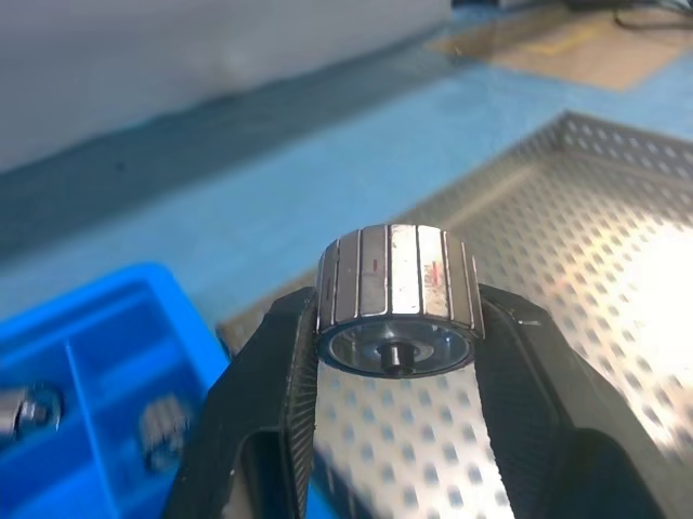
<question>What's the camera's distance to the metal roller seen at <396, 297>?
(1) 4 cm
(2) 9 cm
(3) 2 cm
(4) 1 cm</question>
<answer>2</answer>
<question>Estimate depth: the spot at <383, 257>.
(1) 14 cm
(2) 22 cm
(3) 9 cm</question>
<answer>3</answer>
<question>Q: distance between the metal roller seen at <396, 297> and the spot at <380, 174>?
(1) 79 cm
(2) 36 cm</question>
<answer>2</answer>
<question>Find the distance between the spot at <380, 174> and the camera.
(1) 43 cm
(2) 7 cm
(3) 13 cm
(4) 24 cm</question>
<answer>1</answer>
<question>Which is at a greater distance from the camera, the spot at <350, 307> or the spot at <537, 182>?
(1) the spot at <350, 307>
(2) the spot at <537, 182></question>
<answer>2</answer>
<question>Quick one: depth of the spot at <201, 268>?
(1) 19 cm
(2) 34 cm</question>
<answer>2</answer>
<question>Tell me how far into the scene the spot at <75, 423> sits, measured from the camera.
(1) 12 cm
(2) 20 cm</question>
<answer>2</answer>
